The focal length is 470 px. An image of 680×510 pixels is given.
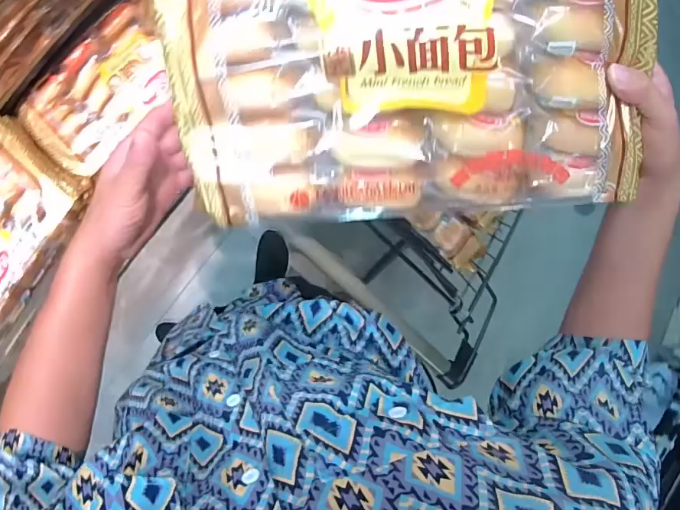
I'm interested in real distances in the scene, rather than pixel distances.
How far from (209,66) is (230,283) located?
1193 millimetres

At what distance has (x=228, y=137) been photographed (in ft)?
0.998

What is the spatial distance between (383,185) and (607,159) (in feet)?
0.547

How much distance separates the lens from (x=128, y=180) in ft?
1.019

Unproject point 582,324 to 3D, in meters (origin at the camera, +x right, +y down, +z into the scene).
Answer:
(0.231, 0.067, 0.401)

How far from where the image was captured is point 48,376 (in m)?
0.330

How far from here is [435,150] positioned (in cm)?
30.9

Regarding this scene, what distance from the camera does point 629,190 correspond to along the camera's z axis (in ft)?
0.999

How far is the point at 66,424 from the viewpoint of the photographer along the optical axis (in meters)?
0.342

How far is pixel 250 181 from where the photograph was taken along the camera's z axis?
31.7 centimetres

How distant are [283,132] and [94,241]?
0.165 meters

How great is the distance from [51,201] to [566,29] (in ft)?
2.004

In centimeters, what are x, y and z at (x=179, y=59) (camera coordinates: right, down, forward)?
(-10.2, -12.7, 27.4)

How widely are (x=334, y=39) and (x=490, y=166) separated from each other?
0.132 meters

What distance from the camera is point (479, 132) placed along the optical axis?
0.299m

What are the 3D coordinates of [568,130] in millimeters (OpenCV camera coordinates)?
(164, -85, 298)

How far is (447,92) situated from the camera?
273 millimetres
